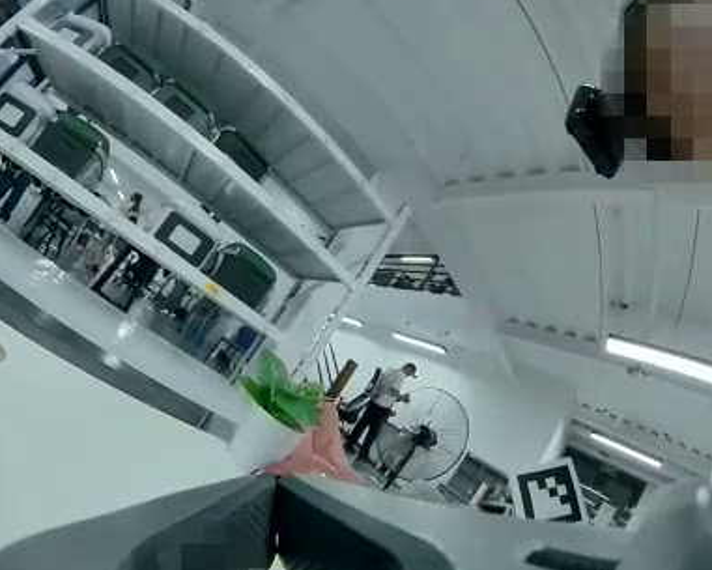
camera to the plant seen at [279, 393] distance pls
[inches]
15.0 inches
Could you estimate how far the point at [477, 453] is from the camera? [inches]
142.0 inches
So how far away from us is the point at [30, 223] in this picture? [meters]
2.029 meters
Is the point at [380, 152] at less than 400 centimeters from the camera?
yes
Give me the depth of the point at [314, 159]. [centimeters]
141.0 centimeters
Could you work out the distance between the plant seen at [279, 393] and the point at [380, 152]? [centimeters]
220.0 centimeters
